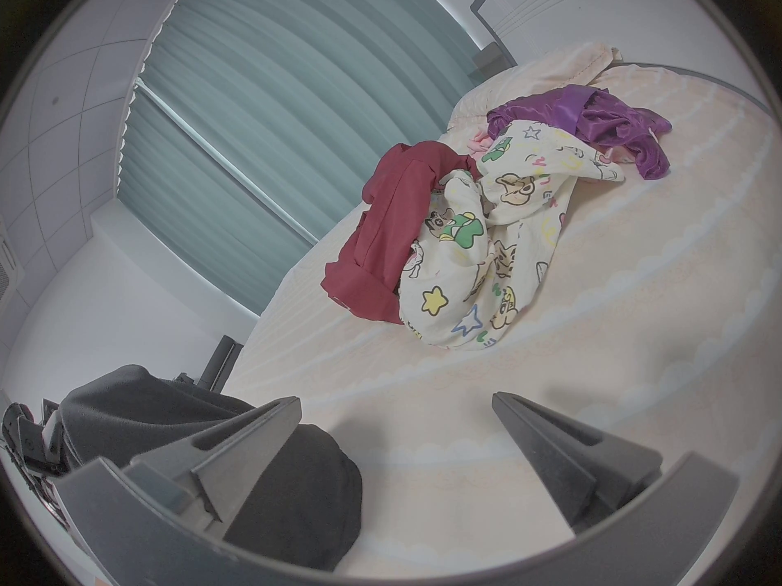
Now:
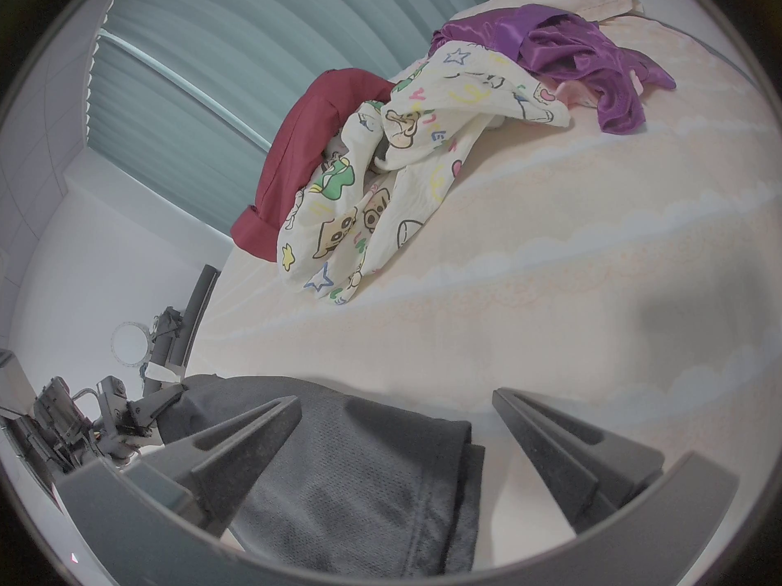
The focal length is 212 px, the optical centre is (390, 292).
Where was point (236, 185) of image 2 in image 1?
[261, 259]
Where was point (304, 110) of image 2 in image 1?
[405, 171]
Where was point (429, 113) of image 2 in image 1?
[546, 176]
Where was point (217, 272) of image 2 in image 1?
[236, 344]
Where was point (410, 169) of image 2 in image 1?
[525, 222]
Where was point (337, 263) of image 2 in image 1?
[484, 305]
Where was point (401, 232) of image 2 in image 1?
[538, 271]
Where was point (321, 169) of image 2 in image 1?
[427, 224]
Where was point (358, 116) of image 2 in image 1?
[459, 179]
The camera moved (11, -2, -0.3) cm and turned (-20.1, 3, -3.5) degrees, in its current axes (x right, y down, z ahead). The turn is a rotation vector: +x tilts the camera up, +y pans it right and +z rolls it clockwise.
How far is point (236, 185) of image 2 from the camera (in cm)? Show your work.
In image 1: (261, 259)
Lens distortion: too large to triangulate
Depth by eye ≈ 156.3 cm
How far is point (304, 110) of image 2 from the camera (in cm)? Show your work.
In image 1: (405, 171)
Lens distortion: too large to triangulate
Depth by eye ≈ 17.4 cm
